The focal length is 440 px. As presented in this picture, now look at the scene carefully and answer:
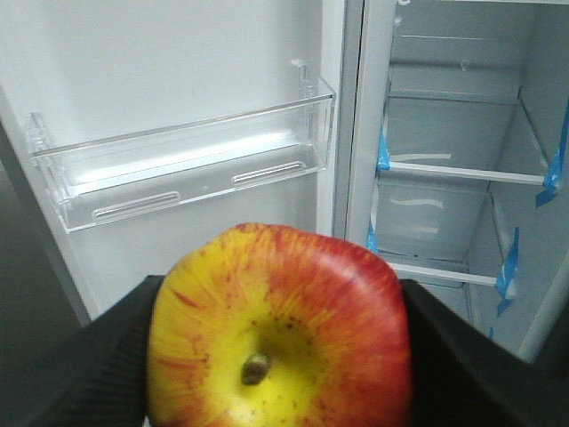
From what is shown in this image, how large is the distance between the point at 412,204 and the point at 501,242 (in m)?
0.25

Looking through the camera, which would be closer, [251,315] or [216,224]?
[251,315]

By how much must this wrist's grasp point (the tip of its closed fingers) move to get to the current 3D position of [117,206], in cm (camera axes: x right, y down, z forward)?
(-16.6, -2.2, 32.0)

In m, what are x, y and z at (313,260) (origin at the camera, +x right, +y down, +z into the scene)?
(0.007, 0.014, 0.100)

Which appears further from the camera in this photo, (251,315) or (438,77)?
(438,77)

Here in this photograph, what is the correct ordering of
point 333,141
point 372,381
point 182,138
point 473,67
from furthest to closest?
point 473,67
point 333,141
point 182,138
point 372,381

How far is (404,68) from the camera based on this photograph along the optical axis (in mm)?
963

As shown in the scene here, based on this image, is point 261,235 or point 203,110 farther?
point 203,110

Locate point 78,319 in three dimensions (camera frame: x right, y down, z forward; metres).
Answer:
(-0.247, 0.146, 0.534)

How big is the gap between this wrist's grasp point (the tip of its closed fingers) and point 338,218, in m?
0.54

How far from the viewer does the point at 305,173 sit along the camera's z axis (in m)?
0.49

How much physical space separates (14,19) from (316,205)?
365 mm

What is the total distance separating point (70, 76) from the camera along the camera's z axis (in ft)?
1.30

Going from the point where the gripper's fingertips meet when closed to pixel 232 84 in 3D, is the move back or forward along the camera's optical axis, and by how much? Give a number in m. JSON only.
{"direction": "forward", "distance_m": 0.325}

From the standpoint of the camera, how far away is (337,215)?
2.125 ft

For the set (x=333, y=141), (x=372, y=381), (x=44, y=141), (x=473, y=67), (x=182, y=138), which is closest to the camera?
(x=372, y=381)

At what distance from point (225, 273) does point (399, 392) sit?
47 millimetres

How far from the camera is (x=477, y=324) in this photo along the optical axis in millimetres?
1108

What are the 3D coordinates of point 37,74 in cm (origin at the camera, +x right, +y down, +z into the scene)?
(-21.3, -10.8, 38.4)

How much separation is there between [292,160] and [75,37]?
0.798 feet

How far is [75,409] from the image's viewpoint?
62 millimetres

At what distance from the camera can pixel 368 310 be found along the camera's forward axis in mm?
96

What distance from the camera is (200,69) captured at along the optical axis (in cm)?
42.5

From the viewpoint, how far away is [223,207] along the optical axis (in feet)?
1.79

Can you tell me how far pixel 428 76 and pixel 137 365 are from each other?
1011 mm

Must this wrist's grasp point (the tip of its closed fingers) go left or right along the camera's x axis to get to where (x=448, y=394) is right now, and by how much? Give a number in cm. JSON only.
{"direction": "right", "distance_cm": 2.5}

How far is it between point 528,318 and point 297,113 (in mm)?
626
